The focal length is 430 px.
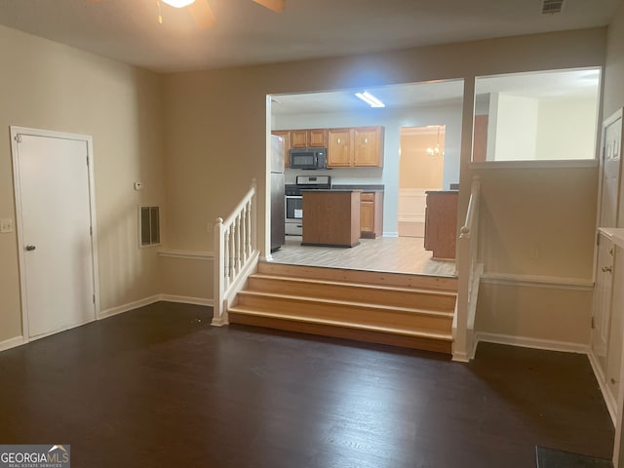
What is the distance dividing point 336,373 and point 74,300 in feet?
9.93

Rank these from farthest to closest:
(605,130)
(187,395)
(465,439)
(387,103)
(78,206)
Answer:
(387,103), (78,206), (605,130), (187,395), (465,439)

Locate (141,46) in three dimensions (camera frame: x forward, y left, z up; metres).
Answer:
(4.48, 1.77, 1.96)

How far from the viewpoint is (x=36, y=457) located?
240cm

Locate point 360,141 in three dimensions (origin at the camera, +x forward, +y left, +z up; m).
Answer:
(8.41, -0.95, 1.81)

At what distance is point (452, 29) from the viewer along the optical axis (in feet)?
12.9

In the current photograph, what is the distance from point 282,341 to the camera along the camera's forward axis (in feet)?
13.9

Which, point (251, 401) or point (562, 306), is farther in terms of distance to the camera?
point (562, 306)

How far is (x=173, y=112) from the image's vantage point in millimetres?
5672

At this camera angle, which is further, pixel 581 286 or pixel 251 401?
pixel 581 286

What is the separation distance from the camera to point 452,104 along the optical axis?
7.83 m

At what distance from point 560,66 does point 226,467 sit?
4.28 m

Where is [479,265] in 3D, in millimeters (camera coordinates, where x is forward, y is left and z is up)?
(4387, -1708, -324)

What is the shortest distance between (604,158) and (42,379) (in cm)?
500

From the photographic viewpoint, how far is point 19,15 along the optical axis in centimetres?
361

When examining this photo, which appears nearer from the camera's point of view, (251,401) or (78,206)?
(251,401)

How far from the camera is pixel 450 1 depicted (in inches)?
131

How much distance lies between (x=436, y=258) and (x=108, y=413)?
4.28m

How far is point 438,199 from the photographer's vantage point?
575 centimetres

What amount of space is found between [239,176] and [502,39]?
324 centimetres

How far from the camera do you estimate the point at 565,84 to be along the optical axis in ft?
18.6

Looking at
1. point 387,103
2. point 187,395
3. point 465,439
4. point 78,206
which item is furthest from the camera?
point 387,103

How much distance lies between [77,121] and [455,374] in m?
4.50
